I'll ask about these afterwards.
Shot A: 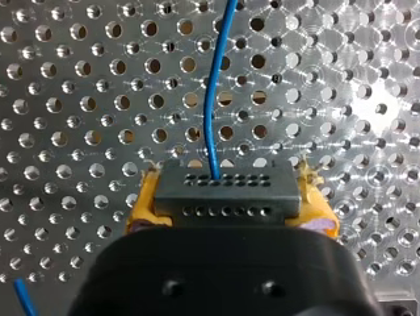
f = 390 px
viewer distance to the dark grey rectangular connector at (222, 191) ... 11.7 cm
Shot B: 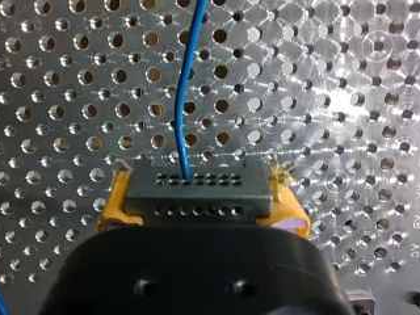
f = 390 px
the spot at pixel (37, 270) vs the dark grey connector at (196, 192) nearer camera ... The dark grey connector at (196, 192)
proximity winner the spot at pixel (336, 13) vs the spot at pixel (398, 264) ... The spot at pixel (336, 13)
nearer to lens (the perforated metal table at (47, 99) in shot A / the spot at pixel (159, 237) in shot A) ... The spot at pixel (159, 237) in shot A
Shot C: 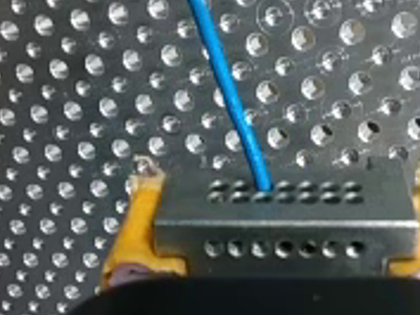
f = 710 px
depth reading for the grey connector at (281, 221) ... 11.4 cm
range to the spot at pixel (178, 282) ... 8.8 cm
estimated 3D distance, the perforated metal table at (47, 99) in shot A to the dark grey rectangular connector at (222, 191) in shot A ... 16.2 cm
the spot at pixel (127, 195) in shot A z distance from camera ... 24.7 cm
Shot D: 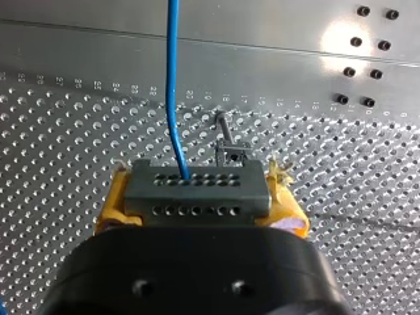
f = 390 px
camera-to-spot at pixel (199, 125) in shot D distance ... 44.1 cm
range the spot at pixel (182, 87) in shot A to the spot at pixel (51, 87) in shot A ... 7.6 cm
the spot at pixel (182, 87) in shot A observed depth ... 23.1 cm
